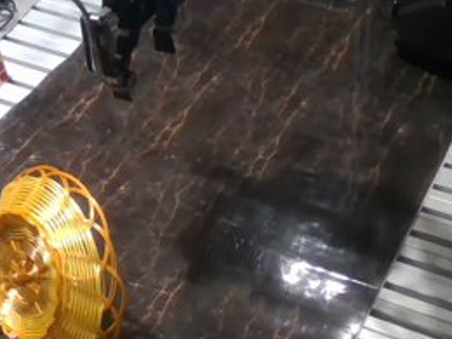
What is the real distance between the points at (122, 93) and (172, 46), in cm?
9.3
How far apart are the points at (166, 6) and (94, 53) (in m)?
0.100
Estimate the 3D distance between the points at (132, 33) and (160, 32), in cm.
9.2
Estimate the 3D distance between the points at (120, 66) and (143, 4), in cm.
6.2
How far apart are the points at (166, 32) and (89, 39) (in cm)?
12.6
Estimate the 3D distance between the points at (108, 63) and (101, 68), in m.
0.012
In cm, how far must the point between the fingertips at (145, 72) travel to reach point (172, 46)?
4.4
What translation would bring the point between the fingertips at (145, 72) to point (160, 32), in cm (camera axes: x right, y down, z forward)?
1.5, -4.4, 1.0
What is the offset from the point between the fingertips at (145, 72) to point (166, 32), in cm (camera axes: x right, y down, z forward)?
2.1, -4.3, 0.6
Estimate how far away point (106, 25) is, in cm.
71.7
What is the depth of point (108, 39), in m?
0.727
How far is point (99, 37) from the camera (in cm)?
72.2
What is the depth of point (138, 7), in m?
0.746
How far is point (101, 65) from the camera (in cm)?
75.0
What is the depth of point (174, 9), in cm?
81.8
